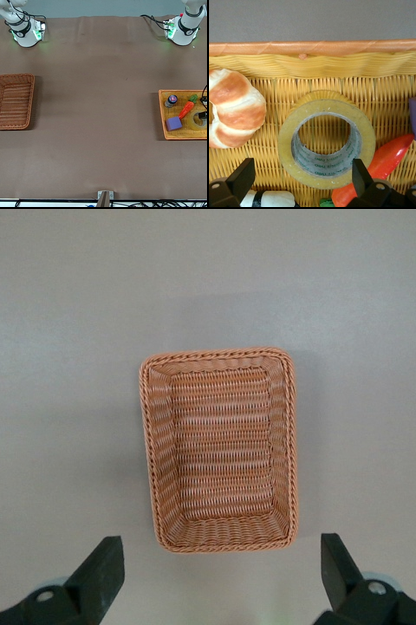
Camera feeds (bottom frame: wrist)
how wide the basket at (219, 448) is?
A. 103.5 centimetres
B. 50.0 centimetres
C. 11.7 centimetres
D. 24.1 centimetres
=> D.
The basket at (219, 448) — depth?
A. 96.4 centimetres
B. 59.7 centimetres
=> B.
